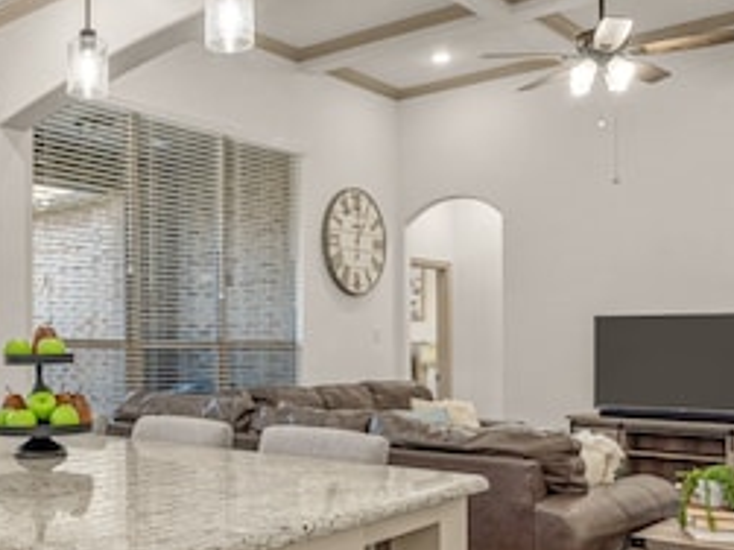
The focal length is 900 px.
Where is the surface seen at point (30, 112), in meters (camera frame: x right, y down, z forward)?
(-1.80, -0.88, 4.67)

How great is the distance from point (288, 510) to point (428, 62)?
6.05 metres

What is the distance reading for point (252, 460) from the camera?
2.41 metres

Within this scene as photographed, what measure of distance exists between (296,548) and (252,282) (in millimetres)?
4950

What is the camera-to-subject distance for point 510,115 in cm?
762

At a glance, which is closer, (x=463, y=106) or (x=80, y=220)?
(x=80, y=220)

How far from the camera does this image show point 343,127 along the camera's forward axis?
7.39m

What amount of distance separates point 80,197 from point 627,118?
4078mm

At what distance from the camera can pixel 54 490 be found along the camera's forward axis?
6.03ft

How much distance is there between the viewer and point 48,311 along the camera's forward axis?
498cm

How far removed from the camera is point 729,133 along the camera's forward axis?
682 cm

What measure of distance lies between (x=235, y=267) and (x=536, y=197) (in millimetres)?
2544

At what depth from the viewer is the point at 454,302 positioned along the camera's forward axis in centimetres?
1031

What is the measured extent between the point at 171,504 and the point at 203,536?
0.31 meters

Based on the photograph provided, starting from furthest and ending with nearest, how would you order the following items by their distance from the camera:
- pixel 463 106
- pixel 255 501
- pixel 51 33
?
1. pixel 463 106
2. pixel 51 33
3. pixel 255 501

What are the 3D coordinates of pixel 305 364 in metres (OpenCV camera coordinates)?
(-0.48, 0.67, 6.74)

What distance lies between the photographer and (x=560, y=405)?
7.28 m

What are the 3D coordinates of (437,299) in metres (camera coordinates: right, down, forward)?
(0.69, 0.30, 10.22)

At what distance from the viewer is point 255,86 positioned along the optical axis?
21.2ft

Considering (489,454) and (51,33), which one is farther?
(51,33)

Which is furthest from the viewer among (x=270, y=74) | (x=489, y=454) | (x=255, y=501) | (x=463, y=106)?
(x=463, y=106)

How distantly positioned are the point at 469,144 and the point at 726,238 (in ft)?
6.68

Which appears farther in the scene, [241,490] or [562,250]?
[562,250]
